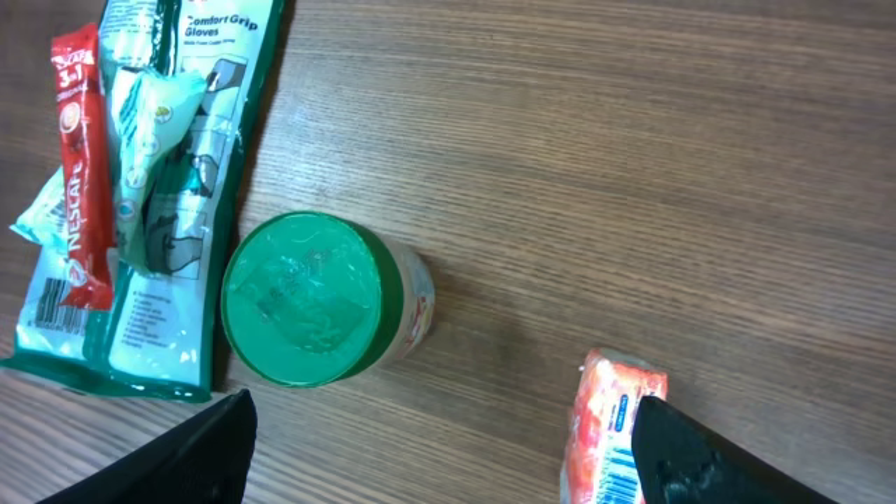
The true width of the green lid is 2.7 in.
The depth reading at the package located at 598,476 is 6.5 in.
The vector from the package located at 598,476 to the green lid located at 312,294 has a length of 4.9 in.
